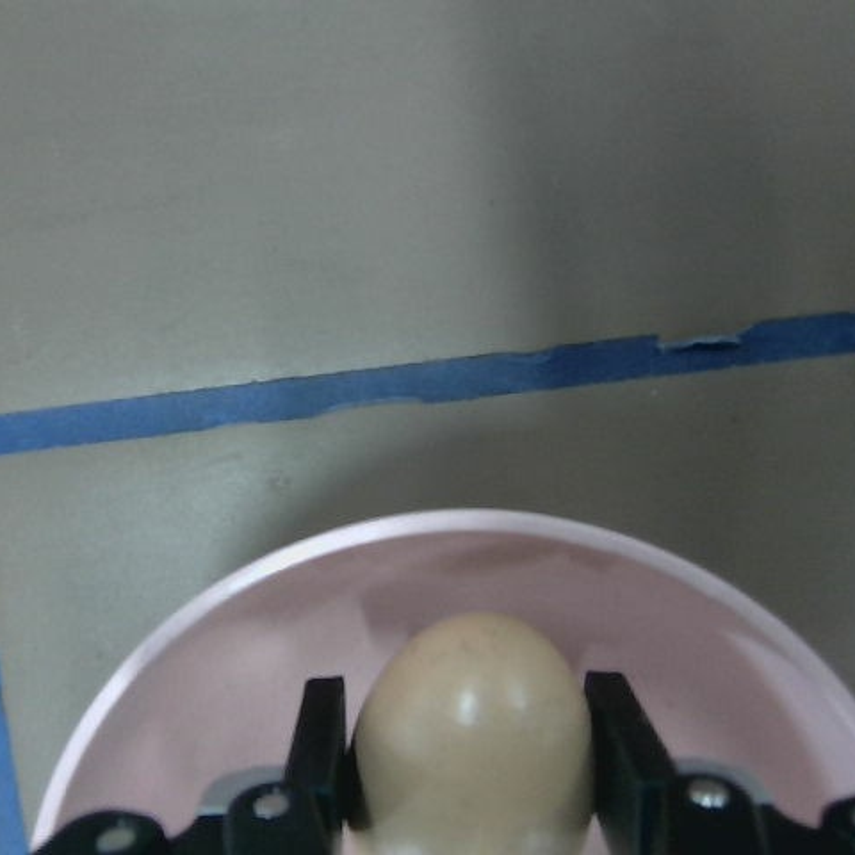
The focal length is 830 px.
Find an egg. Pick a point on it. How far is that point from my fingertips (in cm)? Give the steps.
Where the fingertips would meet: at (462, 726), depth ≈ 16.0 cm
Egg: at (474, 725), depth ≈ 13.2 cm
Forward = object depth − fingertip depth = 13.2 − 16.0 = -2.8 cm
Right of the fingertips ≈ 0.0 cm
Down from the fingertips ≈ -1.0 cm
Distance = √(forward² + right² + down²) = √((-2.8)² + 0.0² + (-1.0)²) = 3.0 cm
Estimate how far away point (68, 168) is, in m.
0.20
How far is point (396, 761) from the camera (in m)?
0.13
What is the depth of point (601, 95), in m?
0.19
